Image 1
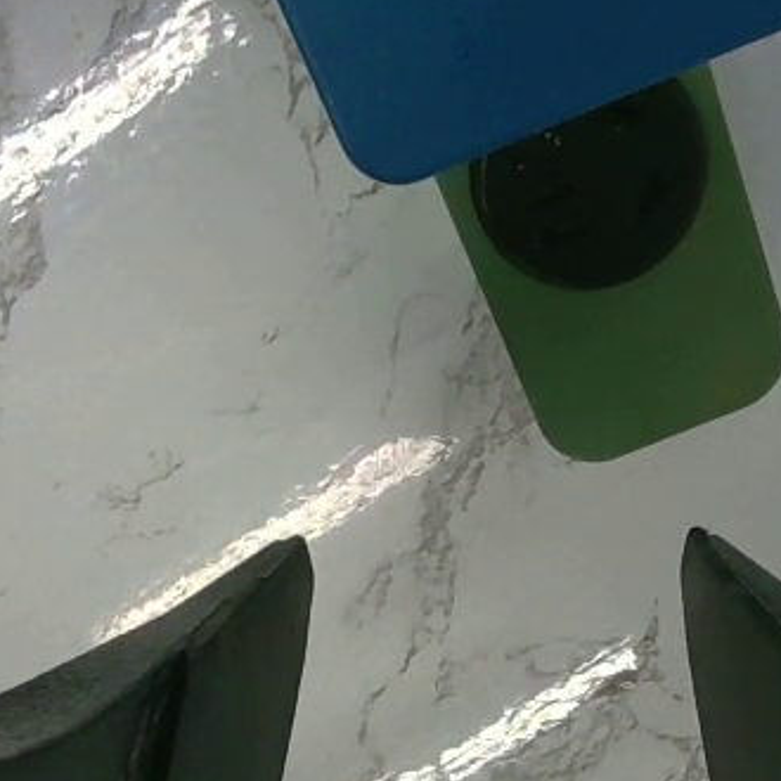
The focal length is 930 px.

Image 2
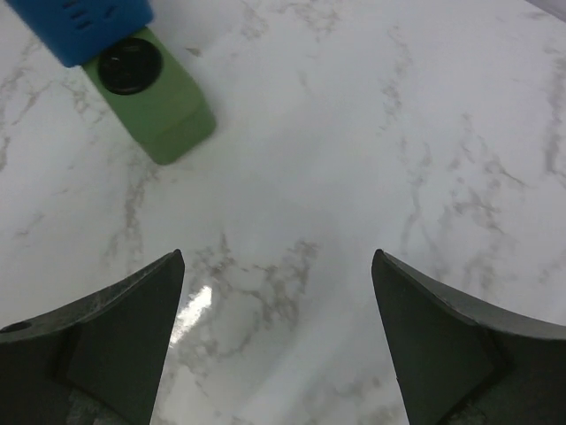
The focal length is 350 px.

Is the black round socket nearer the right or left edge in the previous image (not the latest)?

right

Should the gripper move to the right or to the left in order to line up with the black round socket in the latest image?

left

